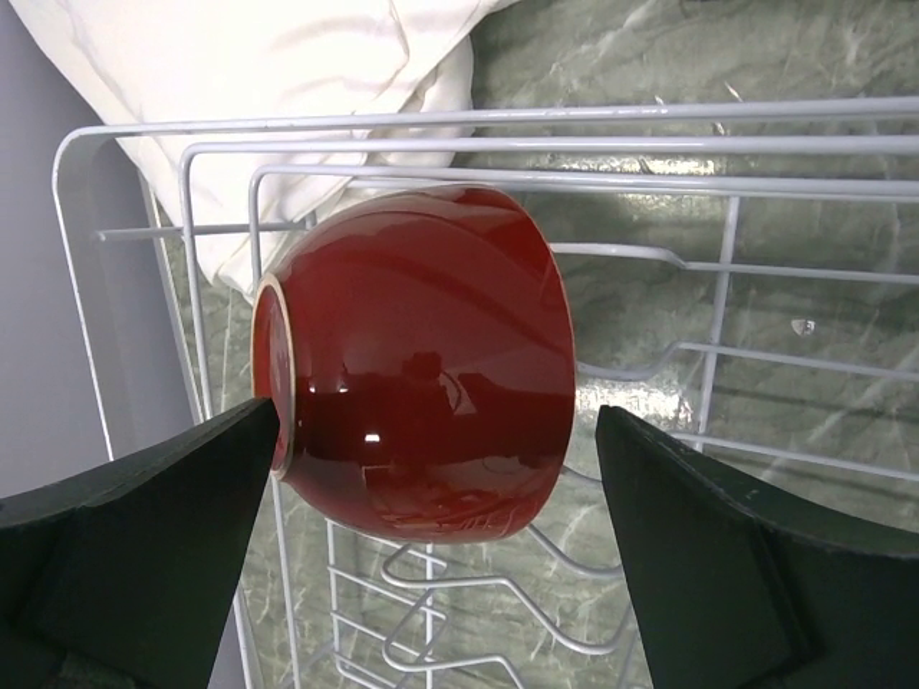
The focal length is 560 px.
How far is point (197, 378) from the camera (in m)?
0.374
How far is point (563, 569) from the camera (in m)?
0.266
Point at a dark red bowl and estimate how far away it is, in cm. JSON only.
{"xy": [412, 345], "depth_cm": 13.3}
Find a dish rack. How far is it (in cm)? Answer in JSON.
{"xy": [417, 666], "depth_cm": 32.4}
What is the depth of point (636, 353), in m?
0.223
